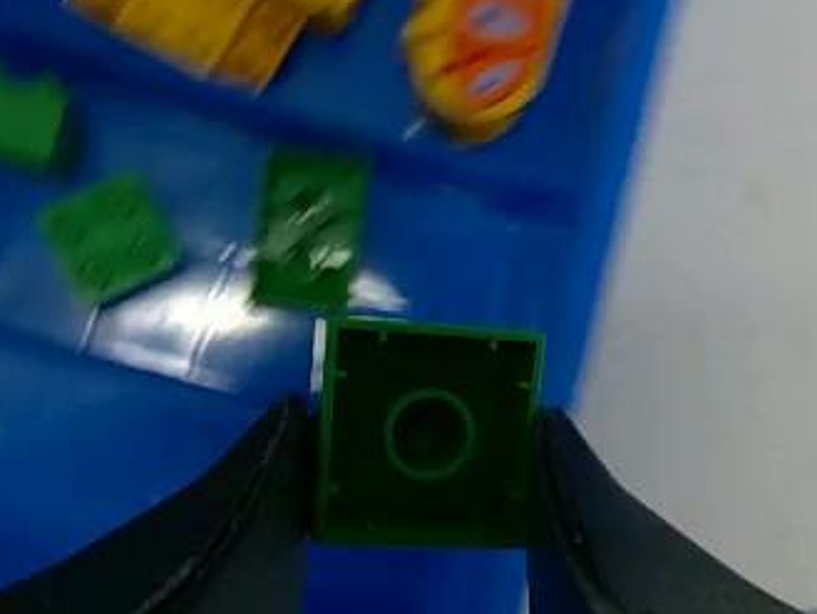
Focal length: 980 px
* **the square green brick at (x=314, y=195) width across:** 0.031 metres.
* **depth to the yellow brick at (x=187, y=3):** 0.291 metres.
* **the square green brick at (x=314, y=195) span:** 0.046 metres.
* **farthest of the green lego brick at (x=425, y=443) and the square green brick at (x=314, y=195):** The square green brick.
